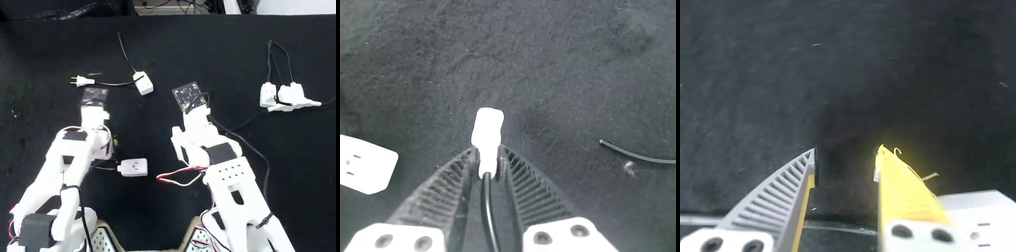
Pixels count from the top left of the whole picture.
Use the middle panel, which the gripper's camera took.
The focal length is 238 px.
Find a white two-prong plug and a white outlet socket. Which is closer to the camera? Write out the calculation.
White two-prong plug: pixel (487, 128), depth ≈ 13.8 cm
White outlet socket: pixel (363, 164), depth ≈ 16.2 cm
Comparison: 13.8 < 16.2
Answer: white two-prong plug
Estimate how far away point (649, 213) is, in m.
0.18
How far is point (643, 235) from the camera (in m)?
0.18
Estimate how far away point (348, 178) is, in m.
0.16
